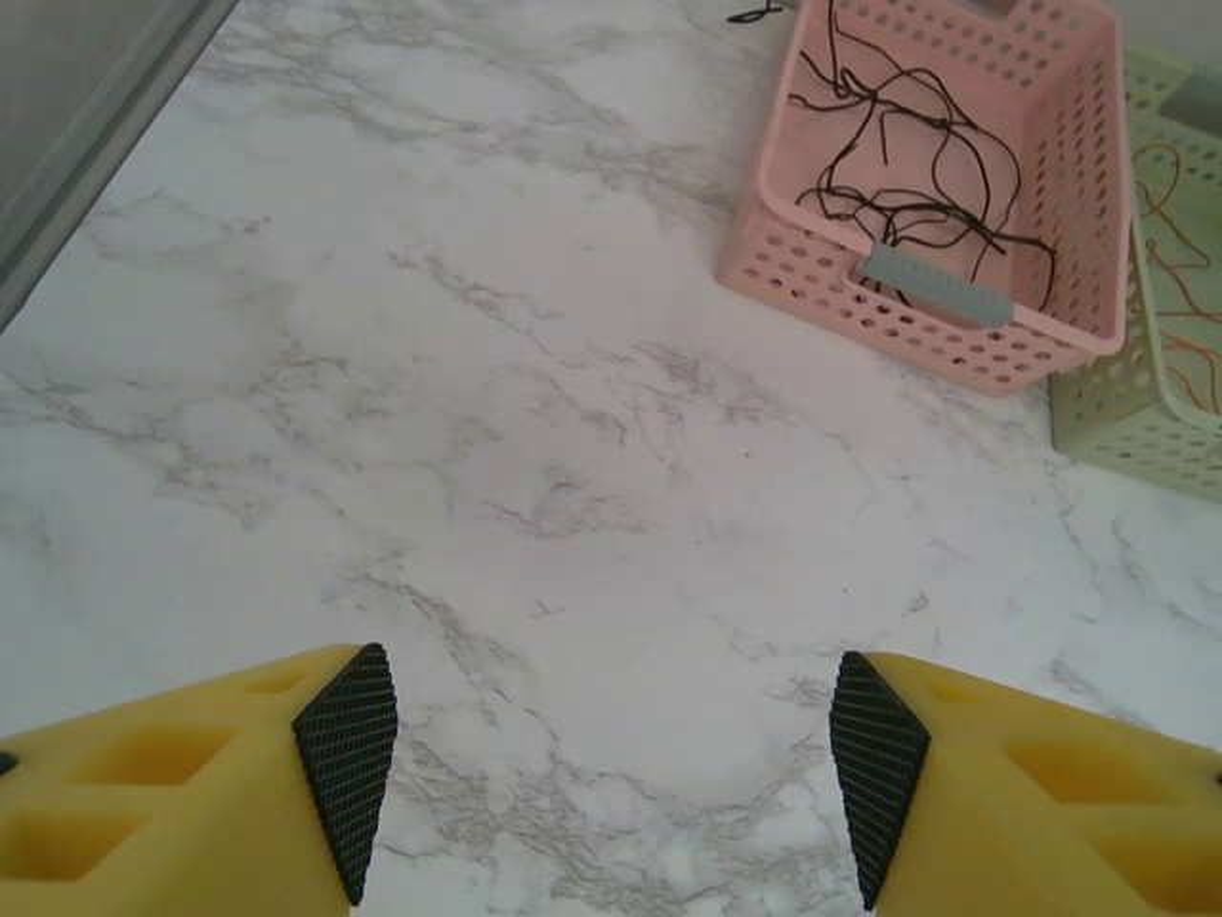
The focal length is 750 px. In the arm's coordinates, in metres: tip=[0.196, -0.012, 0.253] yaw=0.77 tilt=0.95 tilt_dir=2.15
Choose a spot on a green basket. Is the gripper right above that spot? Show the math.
Green basket: at (1135, 411)
Going straight down, the gripper lands at: (472, 752)
Gap right in the image ~ 0.327 m
Gap up in the image ~ 0.172 m
Image right, in the arm's axes = (cos(yaw), sin(yaw)) = (cos(0.77), sin(0.77)) = (0.718, 0.696)
Image up, in the arm's axes = (-sin(yaw), cos(yaw)) = (-0.696, 0.718)
Move = gap right * image right + gap up * image up = 0.327 * (0.718, 0.696) + 0.172 * (-0.696, 0.718) = (0.115, 0.351) m
New position = tip + move = (0.196, -0.012) + (0.115, 0.351) = (0.311, 0.339) m
Length of the move = sqrt(0.115**2 + 0.351**2) = 0.369 m
Lined up (within 0.02 m)? 0.369 >= 0.02, so no
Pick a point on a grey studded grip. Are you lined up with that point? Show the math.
Grey studded grip: at (888, 266)
Going straight down, the gripper lands at: (472, 752)
Gap right in the image ~ 0.178 m
Gap up in the image ~ 0.225 m
Image right, in the arm's axes = (cos(yaw), sin(yaw)) = (cos(0.77), sin(0.77)) = (0.718, 0.696)
Image up, in the arm's axes = (-sin(yaw), cos(yaw)) = (-0.696, 0.718)
Move = gap right * image right + gap up * image up = 0.178 * (0.718, 0.696) + 0.225 * (-0.696, 0.718) = (-0.029, 0.285) m
New position = tip + move = (0.196, -0.012) + (-0.029, 0.285) = (0.167, 0.273) m
Length of the move = sqrt((-0.029)**2 + 0.285**2) = 0.286 m
Lined up (within 0.02 m)? 0.286 >= 0.02, so no
